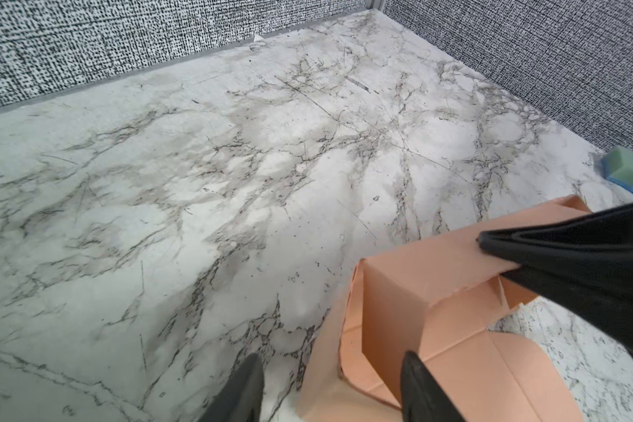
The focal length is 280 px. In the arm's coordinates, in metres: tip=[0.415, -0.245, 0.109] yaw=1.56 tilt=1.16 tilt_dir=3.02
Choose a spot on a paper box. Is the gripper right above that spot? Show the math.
Paper box: at (423, 299)
Where the gripper would land: (287, 400)
Offset right in the image ≈ 0.022 m
Offset up in the image ≈ 0.011 m
Image right, in the arm's axes = (cos(yaw), sin(yaw)) = (cos(1.56), sin(1.56)) = (0.011, 1.000)
Image up, in the arm's axes = (-sin(yaw), cos(yaw)) = (-1.000, 0.011)
Move = offset right × image right + offset up × image up = 0.022 × (0.011, 1.000) + 0.011 × (-1.000, 0.011) = (-0.011, 0.022) m
Goal = tip + move = (0.415, -0.245) + (-0.011, 0.022) = (0.404, -0.223) m
Distance to move = √((-0.011)² + 0.022²) = 0.025 m
Lined up (within 0.02 m)? 0.025 ≥ 0.02, so no
